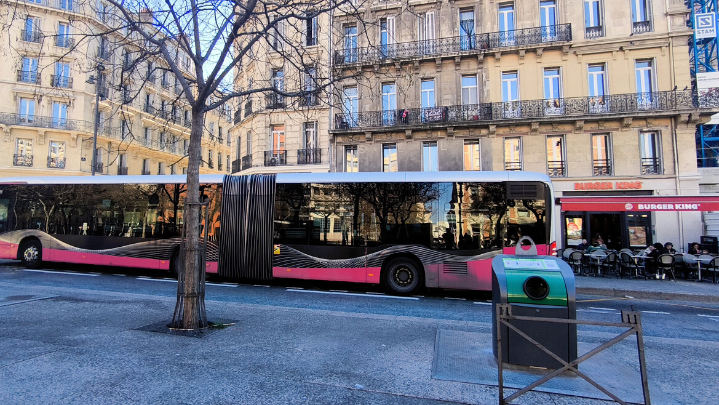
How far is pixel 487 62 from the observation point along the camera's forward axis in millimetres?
23266

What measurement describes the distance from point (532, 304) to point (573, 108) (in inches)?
794

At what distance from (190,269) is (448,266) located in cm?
649

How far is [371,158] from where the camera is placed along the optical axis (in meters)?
23.8

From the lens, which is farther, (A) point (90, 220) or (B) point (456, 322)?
(A) point (90, 220)

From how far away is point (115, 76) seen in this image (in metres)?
8.83

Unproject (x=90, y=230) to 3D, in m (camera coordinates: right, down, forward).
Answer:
(-8.24, 0.86, 12.85)

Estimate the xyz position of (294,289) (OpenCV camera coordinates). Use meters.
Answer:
(-1.68, 2.21, 11.24)

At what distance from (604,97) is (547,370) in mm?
20810

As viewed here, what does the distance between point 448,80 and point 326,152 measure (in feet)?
24.8

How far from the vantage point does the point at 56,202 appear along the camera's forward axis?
1323 cm

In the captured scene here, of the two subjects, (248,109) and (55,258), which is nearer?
(55,258)

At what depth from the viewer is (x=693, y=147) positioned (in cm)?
2162

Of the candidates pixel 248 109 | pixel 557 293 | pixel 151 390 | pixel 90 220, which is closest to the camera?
pixel 151 390

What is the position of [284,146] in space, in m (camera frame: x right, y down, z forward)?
(-4.45, -3.30, 25.40)

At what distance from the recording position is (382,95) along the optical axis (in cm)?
2403

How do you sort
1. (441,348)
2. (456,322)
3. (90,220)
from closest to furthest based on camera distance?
(441,348) < (456,322) < (90,220)

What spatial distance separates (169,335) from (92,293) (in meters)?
4.45

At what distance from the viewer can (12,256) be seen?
1335cm

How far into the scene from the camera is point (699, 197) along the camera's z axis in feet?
52.7

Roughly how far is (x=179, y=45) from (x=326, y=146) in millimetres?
18240

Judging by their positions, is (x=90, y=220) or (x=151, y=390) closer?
(x=151, y=390)

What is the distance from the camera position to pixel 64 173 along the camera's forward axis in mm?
30148
